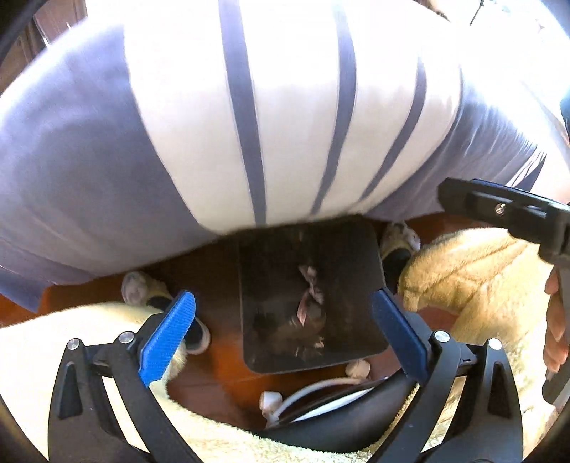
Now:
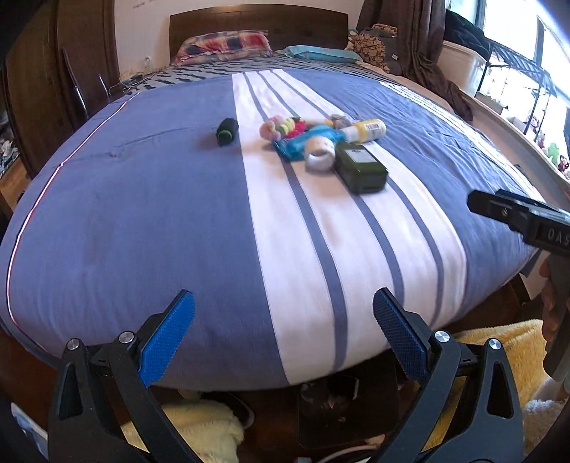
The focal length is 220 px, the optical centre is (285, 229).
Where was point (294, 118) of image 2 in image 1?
out of view
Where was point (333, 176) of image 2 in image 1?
out of view
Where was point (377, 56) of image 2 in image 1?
out of view
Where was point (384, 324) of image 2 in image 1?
on the gripper
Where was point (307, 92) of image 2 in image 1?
out of view
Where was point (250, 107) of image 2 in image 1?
out of view
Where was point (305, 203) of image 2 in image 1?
out of view
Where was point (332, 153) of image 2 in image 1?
out of view
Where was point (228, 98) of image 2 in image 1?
out of view
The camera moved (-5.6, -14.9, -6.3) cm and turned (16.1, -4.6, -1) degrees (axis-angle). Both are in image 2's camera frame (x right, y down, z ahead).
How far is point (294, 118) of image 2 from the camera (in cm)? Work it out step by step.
Same point in image 1: out of view, so can't triangulate
Depth by eye ~ 27.7 cm
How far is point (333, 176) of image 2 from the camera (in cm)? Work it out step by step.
Same point in image 1: out of view, so can't triangulate
Depth by eye ~ 22.4 cm
